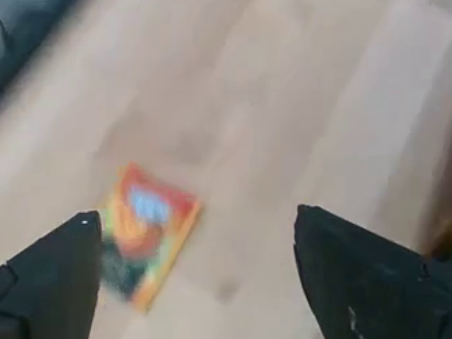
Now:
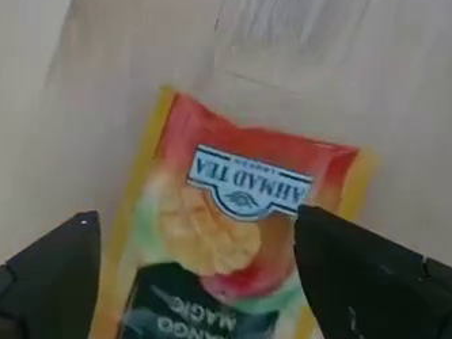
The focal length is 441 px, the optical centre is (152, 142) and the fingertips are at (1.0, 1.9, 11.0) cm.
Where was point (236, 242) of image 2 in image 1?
[137, 230]
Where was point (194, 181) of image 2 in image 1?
[127, 201]
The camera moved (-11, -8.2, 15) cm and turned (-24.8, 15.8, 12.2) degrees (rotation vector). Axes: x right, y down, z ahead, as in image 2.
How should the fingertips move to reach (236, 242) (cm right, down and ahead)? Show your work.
Same point in image 1: (137, 230)
Lens distortion: small
With the camera's turn undone = (137, 230) rotated by (24.8, -15.8, -12.2) degrees = (8, 51)
Disparity in x = 8 - 236 = -228 px
Pixels from centre = 8 - 152 = -144 px
Depth = (focal length * move right - pixels from centre * move ahead) / disparity = (441 * (-11) - (-144) * 15) / (-228) = (-4851 - (-2160)) / (-228) = -2691 / (-228) = 11.8 cm
Right of the camera = (x - centre x) * depth / focal length = (236 - 152) * 11.8 / 441 = 2.2 cm
Down from the camera = (y - centre y) * depth / focal length = (242 - 142) * 11.8 / 441 = 2.7 cm
From the fingertips = (right, down, depth) - fingertips = (2.2, 2.7, 11.8) - (1.0, 1.9, 11.0) = (1.2, 0.8, 0.8) cm
Would the fingertips close on that exact spot? maybe
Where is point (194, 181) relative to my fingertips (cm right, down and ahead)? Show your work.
Same point in image 1: (127, 201)
Lens distortion: small
With the camera's turn undone = (127, 201) rotated by (24.8, -15.8, -12.2) degrees = (-12, 22)
Disparity in x = -12 - 194 = -206 px
Pixels from centre = -12 - 152 = -164 px
Depth = (focal length * move right - pixels from centre * move ahead) / disparity = (441 * (-11) - (-164) * 15) / (-206) = (-4851 - (-2460)) / (-206) = -2391 / (-206) = 11.6 cm
Right of the camera = (x - centre x) * depth / focal length = (194 - 152) * 11.6 / 441 = 1.1 cm
Down from the camera = (y - centre y) * depth / focal length = (181 - 142) * 11.6 / 441 = 1.0 cm
From the fingertips = (right, down, depth) - fingertips = (1.1, 1.0, 11.6) - (1.0, 1.9, 11.0) = (0.1, -0.9, 0.6) cm
Would the fingertips close on that exact spot? maybe
